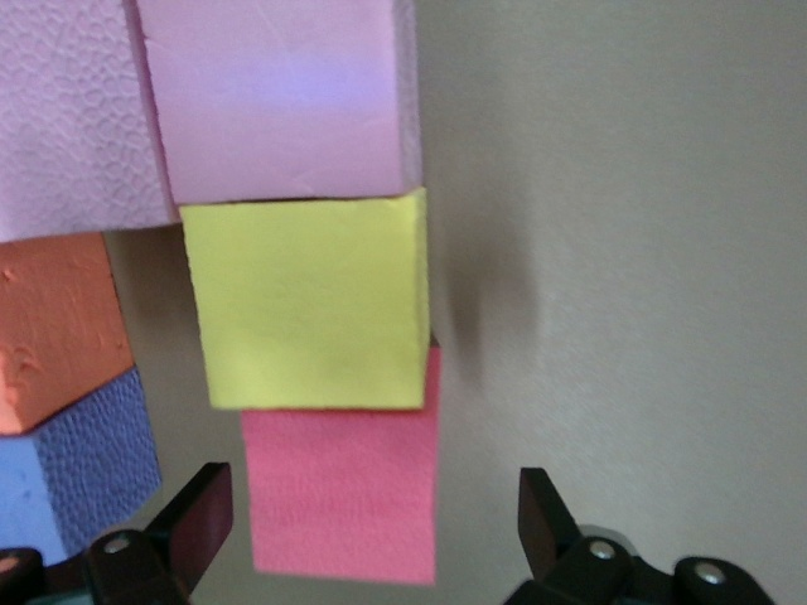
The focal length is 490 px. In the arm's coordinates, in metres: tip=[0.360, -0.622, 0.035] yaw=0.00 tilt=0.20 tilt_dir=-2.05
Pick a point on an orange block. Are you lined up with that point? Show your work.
Orange block: pixel (57, 328)
Spot straight below the gripper: (376, 492)
Offset right in the picture ~ -0.114 m
Offset up in the picture ~ 0.053 m
Picture right, in the arm's axes = (cos(yaw), sin(yaw)) = (cos(0.00), sin(0.00)) = (1.000, 0.000)
Picture up, in the arm's axes = (-sin(yaw), cos(yaw)) = (0.000, 1.000)
Move = offset right * picture right + offset up * picture up = -0.114 * (1.000, 0.000) + 0.053 * (0.000, 1.000) = (-0.114, 0.053) m
Goal = tip + move = (0.360, -0.622) + (-0.114, 0.053) = (0.246, -0.569) m
Distance to move = sqrt((-0.114)**2 + 0.053**2) = 0.126 m
Lined up (within 0.02 m)? 0.126 >= 0.02, so no
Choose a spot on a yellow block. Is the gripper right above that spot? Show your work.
Yellow block: pixel (309, 304)
Spot straight below the gripper: (376, 492)
Offset right in the picture ~ -0.013 m
Offset up in the picture ~ 0.070 m
Picture right, in the arm's axes = (cos(yaw), sin(yaw)) = (cos(0.00), sin(0.00)) = (1.000, 0.000)
Picture up, in the arm's axes = (-sin(yaw), cos(yaw)) = (0.000, 1.000)
Move = offset right * picture right + offset up * picture up = -0.013 * (1.000, 0.000) + 0.070 * (0.000, 1.000) = (-0.013, 0.070) m
Goal = tip + move = (0.360, -0.622) + (-0.013, 0.070) = (0.347, -0.552) m
Distance to move = sqrt((-0.013)**2 + 0.070**2) = 0.071 m
Lined up (within 0.02 m)? 0.071 >= 0.02, so no
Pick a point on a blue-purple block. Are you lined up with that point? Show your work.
Blue-purple block: pixel (82, 460)
Spot straight below the gripper: (376, 492)
Offset right in the picture ~ -0.110 m
Offset up in the picture ~ 0.004 m
Picture right, in the arm's axes = (cos(yaw), sin(yaw)) = (cos(0.00), sin(0.00)) = (1.000, 0.000)
Picture up, in the arm's axes = (-sin(yaw), cos(yaw)) = (0.000, 1.000)
Move = offset right * picture right + offset up * picture up = -0.110 * (1.000, 0.000) + 0.004 * (0.000, 1.000) = (-0.110, 0.004) m
Goal = tip + move = (0.360, -0.622) + (-0.110, 0.004) = (0.250, -0.618) m
Distance to move = sqrt((-0.110)**2 + 0.004**2) = 0.110 m
Lined up (within 0.02 m)? 0.110 >= 0.02, so no
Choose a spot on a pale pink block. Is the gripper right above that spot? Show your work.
Pale pink block: pixel (284, 102)
Spot straight below the gripper: (376, 492)
Offset right in the picture ~ -0.014 m
Offset up in the picture ~ 0.120 m
Picture right, in the arm's axes = (cos(yaw), sin(yaw)) = (cos(0.00), sin(0.00)) = (1.000, 0.000)
Picture up, in the arm's axes = (-sin(yaw), cos(yaw)) = (0.000, 1.000)
Move = offset right * picture right + offset up * picture up = -0.014 * (1.000, 0.000) + 0.120 * (0.000, 1.000) = (-0.014, 0.120) m
Goal = tip + move = (0.360, -0.622) + (-0.014, 0.120) = (0.346, -0.502) m
Distance to move = sqrt((-0.014)**2 + 0.120**2) = 0.121 m
Lined up (within 0.02 m)? 0.121 >= 0.02, so no
